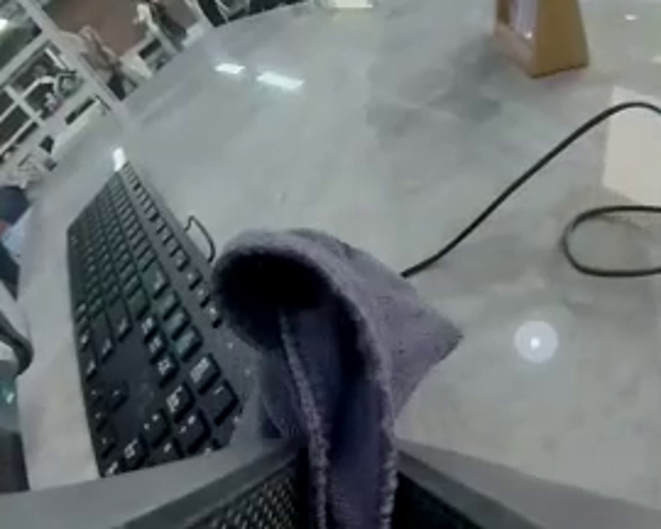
Along the viewing direction, how far away is the point at (79,180)? (Unit: cm) Just the number. Answer: 58.0
Estimate the camera's range to the point at (62,182). (Unit: cm) Just the number. Answer: 66.1
the point at (177,1) vs the point at (625,96), which is further away Answer: point at (177,1)
Need depth of the point at (59,40) from the camera. (Unit: cm) Just the number. Answer: 171.7
From where the camera stands, is the point at (657,297) or the point at (182,378) closer? Answer: point at (657,297)
How far does the point at (625,96) sit from the point at (79,180)? (Unit: cm) Just the number. Answer: 75.0
